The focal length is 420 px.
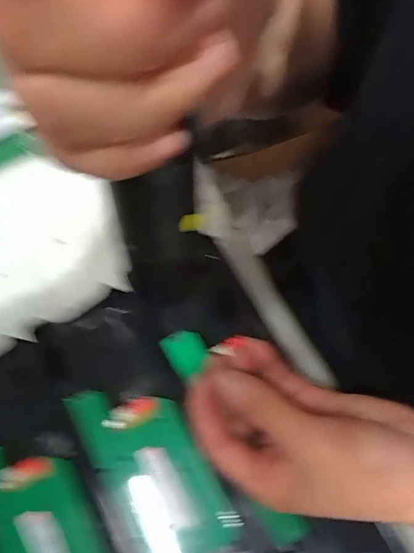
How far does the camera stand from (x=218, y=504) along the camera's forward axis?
0.720 feet

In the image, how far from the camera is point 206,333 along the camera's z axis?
0.940 ft

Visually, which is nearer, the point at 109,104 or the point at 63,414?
the point at 109,104

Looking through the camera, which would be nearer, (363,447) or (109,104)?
(109,104)

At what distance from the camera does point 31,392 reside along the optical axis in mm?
265

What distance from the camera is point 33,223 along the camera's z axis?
0.314m

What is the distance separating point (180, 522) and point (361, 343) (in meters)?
0.184

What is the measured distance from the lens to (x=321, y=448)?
17.2cm

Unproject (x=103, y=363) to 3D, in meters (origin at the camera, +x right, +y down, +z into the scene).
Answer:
(-0.069, 0.062, 0.276)

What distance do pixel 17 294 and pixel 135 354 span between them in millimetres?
91

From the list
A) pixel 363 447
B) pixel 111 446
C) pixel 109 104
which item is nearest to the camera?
pixel 109 104

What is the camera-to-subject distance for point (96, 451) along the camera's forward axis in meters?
0.237

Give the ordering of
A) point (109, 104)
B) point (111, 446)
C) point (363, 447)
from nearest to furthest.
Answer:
point (109, 104)
point (363, 447)
point (111, 446)

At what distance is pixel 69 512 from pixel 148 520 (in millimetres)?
47

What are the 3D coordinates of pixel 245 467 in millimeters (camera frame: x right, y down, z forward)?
(19, 95, 192)

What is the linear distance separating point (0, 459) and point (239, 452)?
5.88 inches

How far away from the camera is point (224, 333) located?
0.286 m

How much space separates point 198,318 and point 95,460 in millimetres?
115

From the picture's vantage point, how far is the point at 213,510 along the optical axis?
0.217 m

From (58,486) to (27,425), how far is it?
45 mm

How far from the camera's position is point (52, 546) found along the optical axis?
0.211 meters

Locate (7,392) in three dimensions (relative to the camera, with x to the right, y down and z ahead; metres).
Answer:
(-0.129, 0.078, 0.264)
